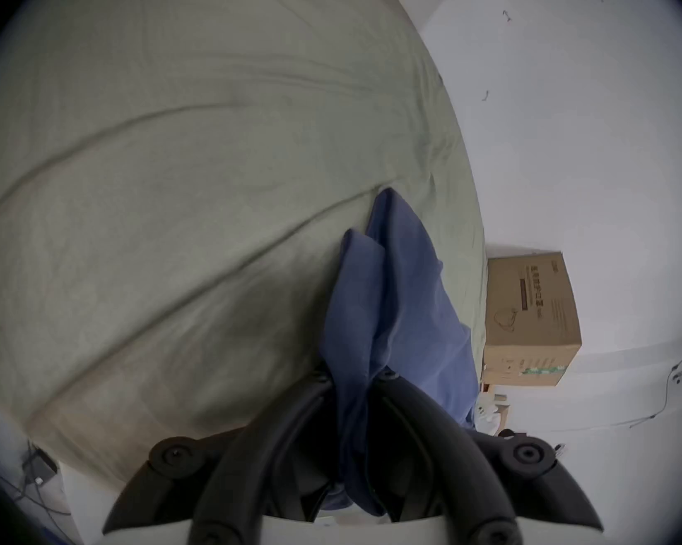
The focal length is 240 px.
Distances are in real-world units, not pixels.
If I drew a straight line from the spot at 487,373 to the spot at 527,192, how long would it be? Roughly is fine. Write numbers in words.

Nine hundred eighty-eight millimetres

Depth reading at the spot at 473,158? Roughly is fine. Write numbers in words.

Nine hundred one millimetres

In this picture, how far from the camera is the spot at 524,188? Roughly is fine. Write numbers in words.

Eight hundred sixty-nine millimetres

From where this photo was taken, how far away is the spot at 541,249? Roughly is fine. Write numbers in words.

One thousand thirty-eight millimetres

